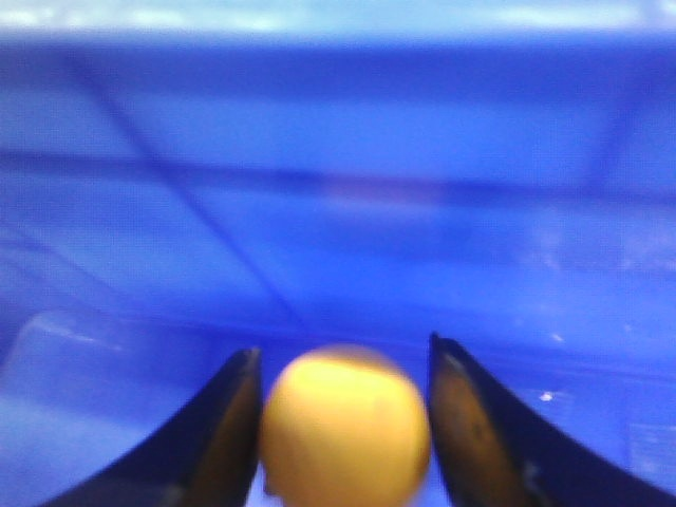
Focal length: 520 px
Is point (x=4, y=51) farther from the camera than the yellow button at pixel (x=346, y=423), or is it the other way around? Answer: Out of point (x=4, y=51) and the yellow button at pixel (x=346, y=423), the one further from the camera is the yellow button at pixel (x=346, y=423).
Tell me how far into the scene point (x=158, y=67) sits, measured from the camera. Answer: The picture puts point (x=158, y=67) at a depth of 6.3 cm.
Can you see whether point (x=41, y=232) or point (x=474, y=484) is farther from the camera? Answer: Comparing point (x=474, y=484) and point (x=41, y=232), the more distant object is point (x=41, y=232).
Which has more distance from the camera: point (x=365, y=483) or point (x=324, y=151)? Answer: Measured from the camera, the farther of point (x=324, y=151) and point (x=365, y=483) is point (x=365, y=483).
What's the depth of point (x=387, y=164) in this frame? Answer: The z-distance from the camera to point (x=387, y=164) is 7.3 cm.
